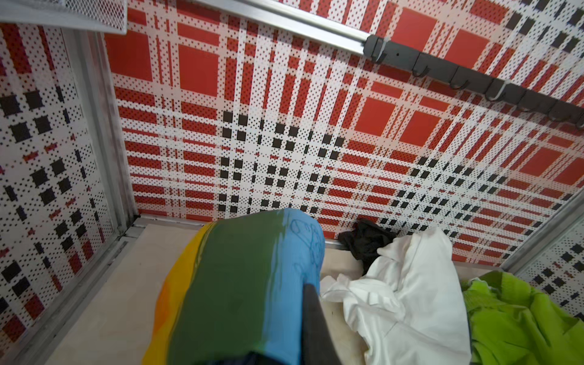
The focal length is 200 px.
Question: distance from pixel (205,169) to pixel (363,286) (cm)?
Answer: 42.9 cm

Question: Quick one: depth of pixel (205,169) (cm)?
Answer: 49.0 cm

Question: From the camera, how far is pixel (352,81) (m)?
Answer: 0.410 m

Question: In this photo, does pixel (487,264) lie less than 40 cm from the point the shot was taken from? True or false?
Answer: false

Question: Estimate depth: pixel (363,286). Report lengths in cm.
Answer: 42.1 cm

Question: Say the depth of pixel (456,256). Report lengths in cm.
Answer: 69.9 cm

